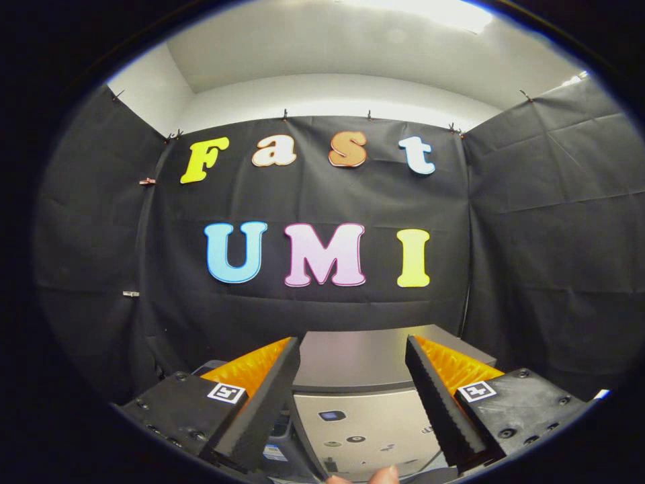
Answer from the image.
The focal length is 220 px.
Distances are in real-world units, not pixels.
Measure point (226, 190) to point (294, 91), straight line. About 1144 millimetres.
Compared with point (294, 91), is point (503, 366) farther from the camera? (Y/N) N.
how far is point (376, 265) from point (365, 320) in real life About 298 millimetres.
Could you check if point (226, 190) is closer to the camera than 3000 millimetres? (Y/N) Y.
From the camera, how far is point (339, 265)? About 969 millimetres.
From this vantage point, how far off is point (507, 218)? About 725 millimetres.
Depth of point (376, 265) from the viewer? About 962 millimetres.
